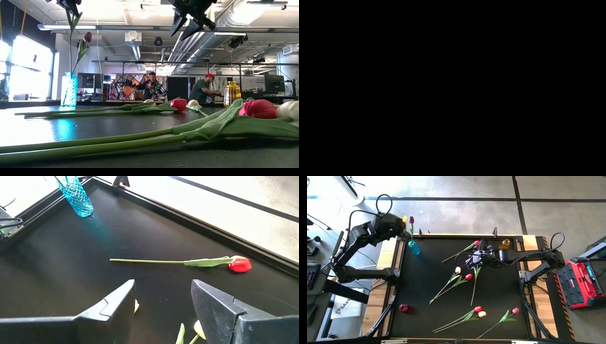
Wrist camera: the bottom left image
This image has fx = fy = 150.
Okay, and how long is the red tulip @ x=239, y=263? Answer in cm. A rough figure will do. Don't use digits.
Answer:
five centimetres
depth of the red tulip @ x=239, y=263
Answer in cm. A rough figure will do. Don't use digits.
Answer:
thirty-four centimetres
open gripper how much for the red tulip @ x=239, y=263? Answer in cm. A rough figure will do. Don't use digits.
Answer:
three centimetres
